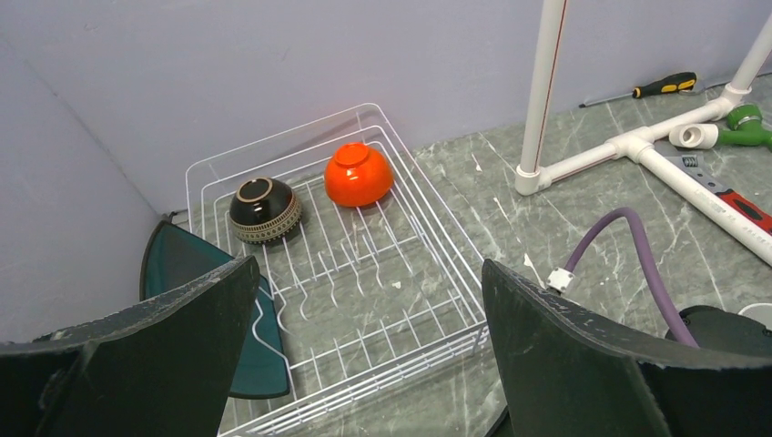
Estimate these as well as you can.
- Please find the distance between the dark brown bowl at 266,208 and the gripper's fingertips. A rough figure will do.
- approx. 445 millimeters
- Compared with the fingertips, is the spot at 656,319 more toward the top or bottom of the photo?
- bottom
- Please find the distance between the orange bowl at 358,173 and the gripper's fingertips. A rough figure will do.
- approx. 441 millimeters
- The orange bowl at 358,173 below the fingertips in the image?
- no
